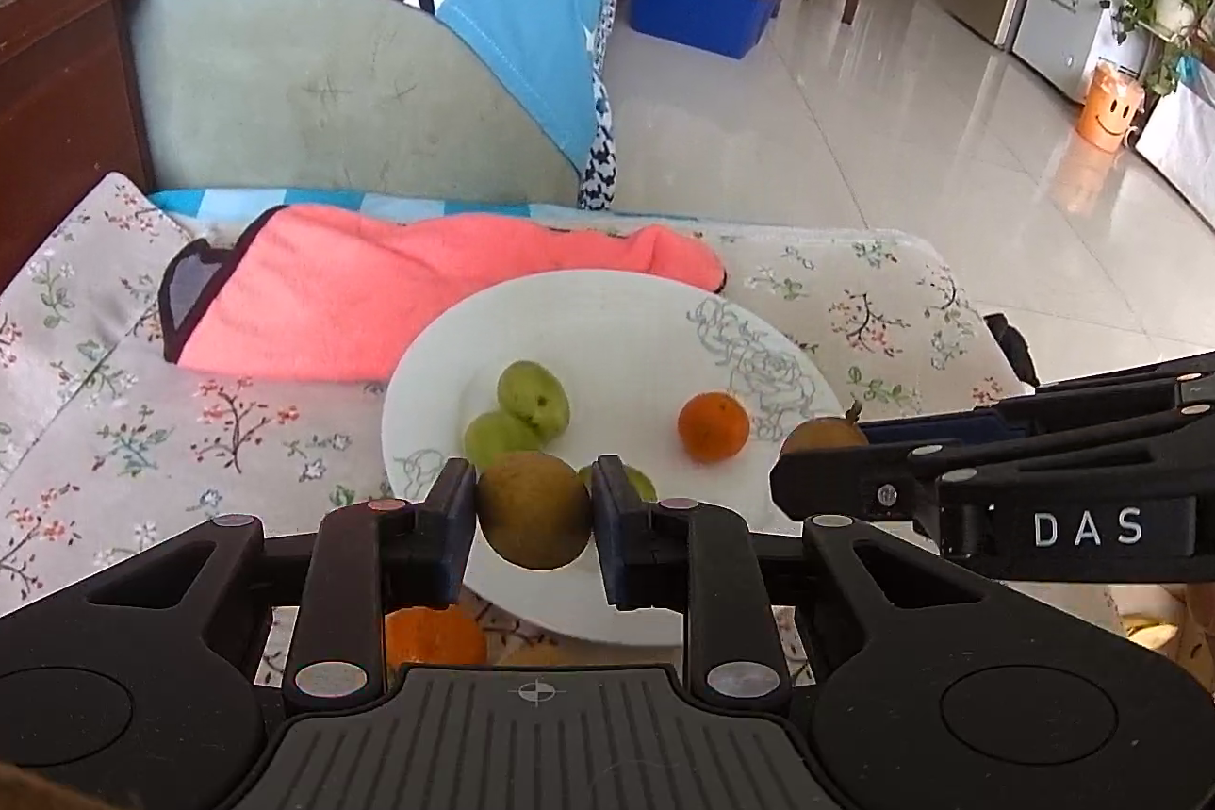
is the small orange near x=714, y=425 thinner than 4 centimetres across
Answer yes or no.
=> yes
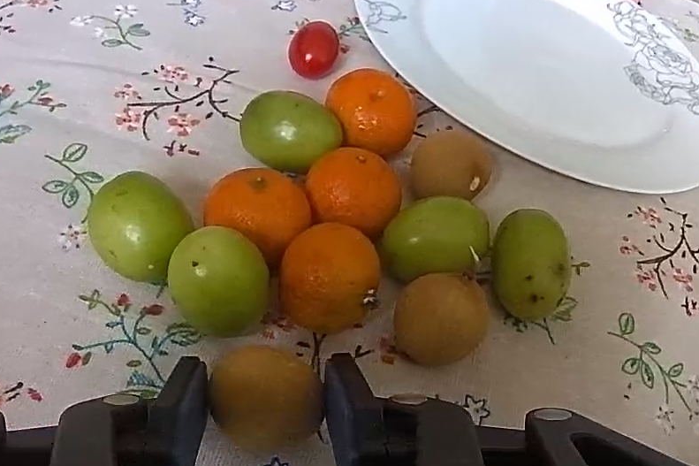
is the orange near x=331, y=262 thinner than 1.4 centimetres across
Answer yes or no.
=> no
